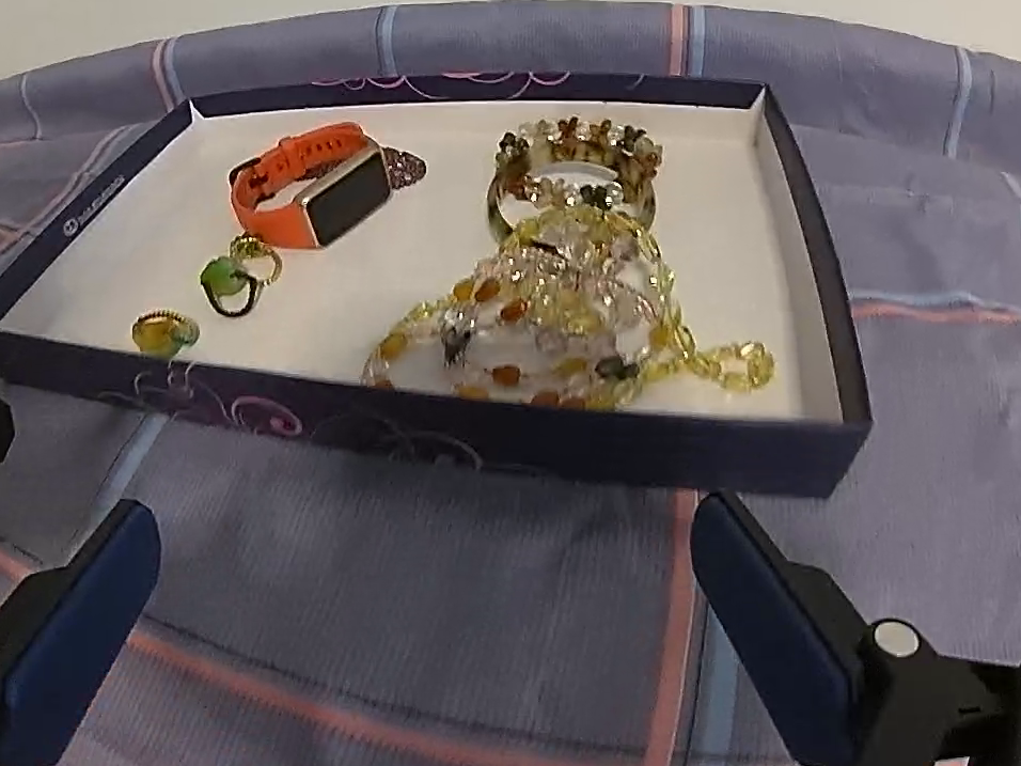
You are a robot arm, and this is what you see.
What's the grasp width for the orange watch, in cm? Number only.
6.2
The orange watch and the purple checked bedspread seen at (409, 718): which is further from the camera?
orange watch
